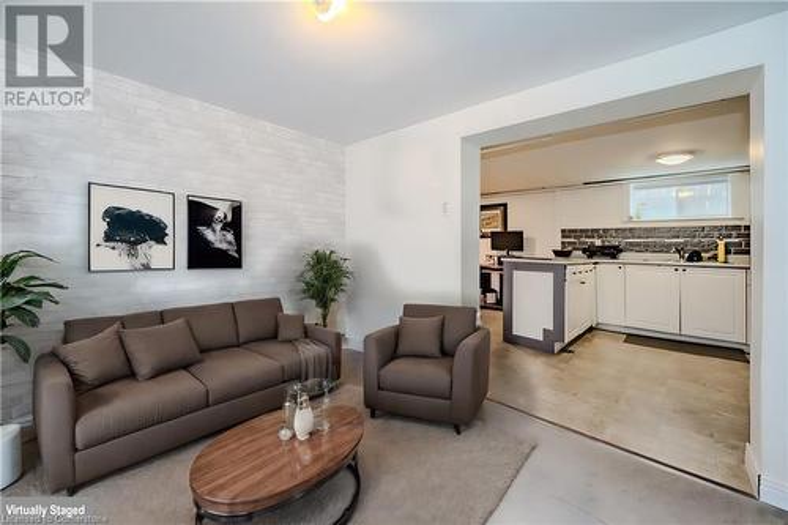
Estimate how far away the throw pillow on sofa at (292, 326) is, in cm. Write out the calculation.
Opposite edges: (291, 313), (291, 341)
Physical size: about 26.2 cm
Apparent size = 341 - 313 = 28 px
Focal length: about 340 px
Depth = focal length * physical size / apparent size = 340 * 26.2 / 28 = 318.1 cm
